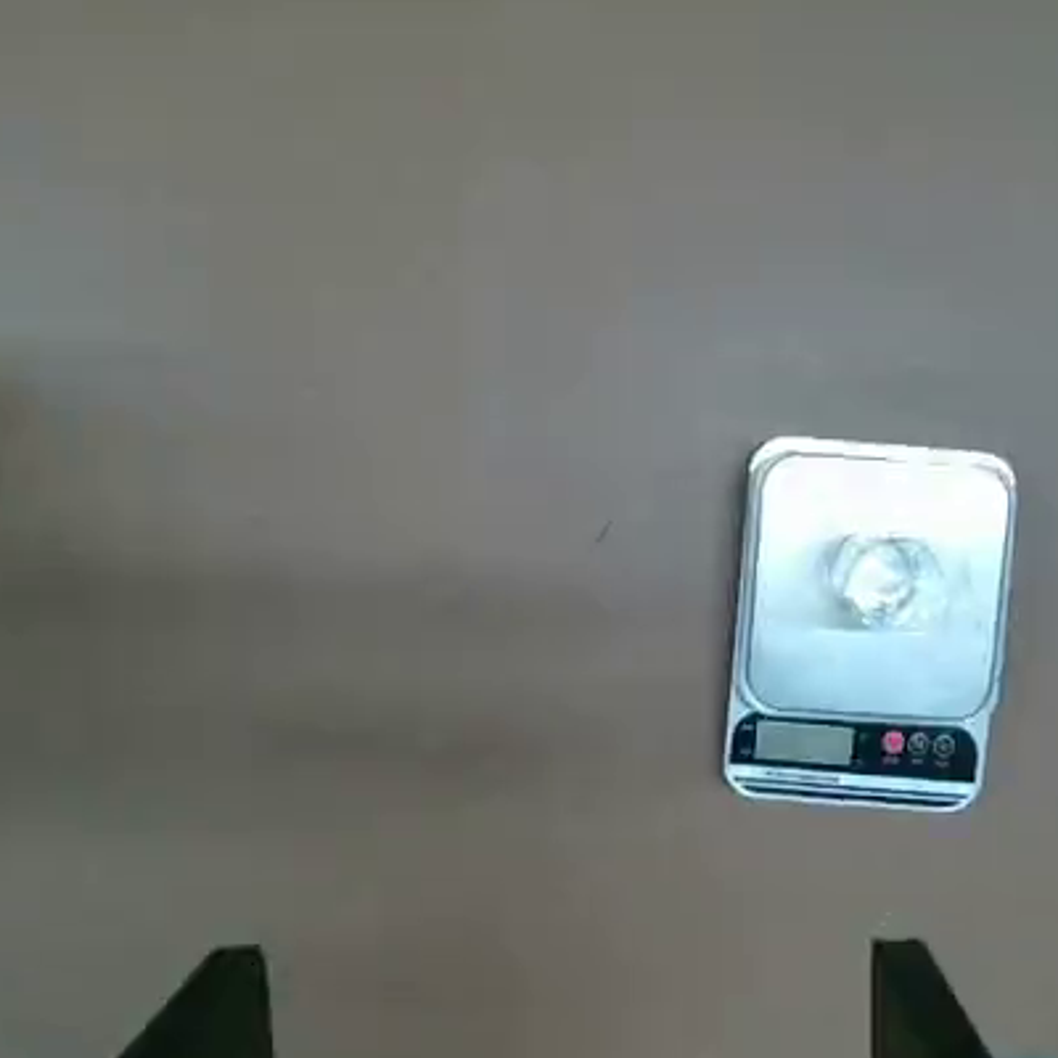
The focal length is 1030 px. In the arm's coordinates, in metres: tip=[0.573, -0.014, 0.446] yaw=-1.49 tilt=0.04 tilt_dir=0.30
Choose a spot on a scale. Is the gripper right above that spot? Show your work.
Scale: pixel (868, 625)
Going straight down, the gripper lands at: (629, 623)
Error right in the picture ≈ 0.129 m
Error up in the picture ≈ 0.001 m
Picture right, in the arm's axes = (cos(yaw), sin(yaw)) = (cos(-1.49), sin(-1.49)) = (0.081, -0.997)
Picture up, in the arm's axes = (-sin(yaw), cos(yaw)) = (0.997, 0.081)
Move = error right · picture right + error up · picture up = 0.129 · (0.081, -0.997) + 0.001 · (0.997, 0.081) = (0.011, -0.129) m
New position = tip + move = (0.573, -0.014) + (0.011, -0.129) = (0.584, -0.143) m
Distance to move = √(0.011² + (-0.129)²) = 0.129 m
Lined up (within 0.02 m)? 0.129 ≥ 0.02, so no
